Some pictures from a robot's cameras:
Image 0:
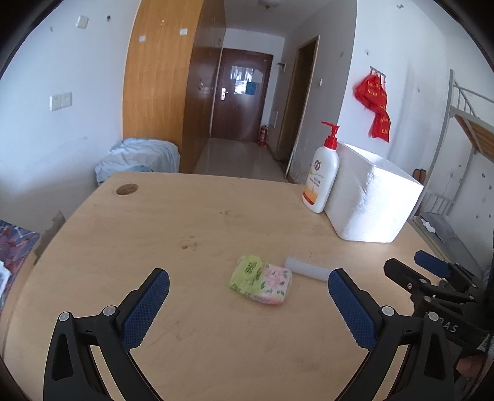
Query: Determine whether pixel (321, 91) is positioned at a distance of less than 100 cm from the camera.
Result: No
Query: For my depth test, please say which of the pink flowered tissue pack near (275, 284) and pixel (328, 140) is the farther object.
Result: Pixel (328, 140)
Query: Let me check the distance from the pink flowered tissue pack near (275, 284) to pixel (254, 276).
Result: 2.8 cm
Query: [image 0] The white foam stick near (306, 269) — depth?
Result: 26.2 cm
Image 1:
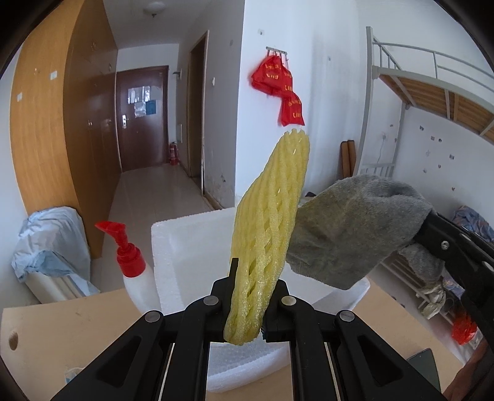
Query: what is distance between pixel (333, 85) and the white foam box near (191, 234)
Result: 205.5 cm
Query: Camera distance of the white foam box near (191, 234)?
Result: 21.5 cm
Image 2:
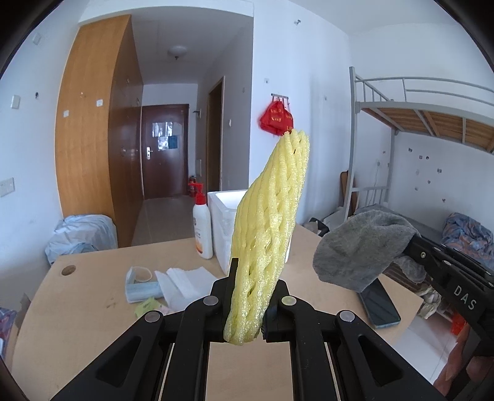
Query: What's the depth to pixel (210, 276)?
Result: 41.5 cm
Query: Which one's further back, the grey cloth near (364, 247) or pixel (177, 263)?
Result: Pixel (177, 263)
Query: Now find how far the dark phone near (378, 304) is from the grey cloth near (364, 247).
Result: 27.9 cm
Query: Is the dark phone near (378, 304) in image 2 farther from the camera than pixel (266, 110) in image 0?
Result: No
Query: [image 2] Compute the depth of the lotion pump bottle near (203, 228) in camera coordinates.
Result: 45.7 cm
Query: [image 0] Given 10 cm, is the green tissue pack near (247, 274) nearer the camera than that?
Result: No
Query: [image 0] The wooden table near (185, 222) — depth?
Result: 31.8 cm
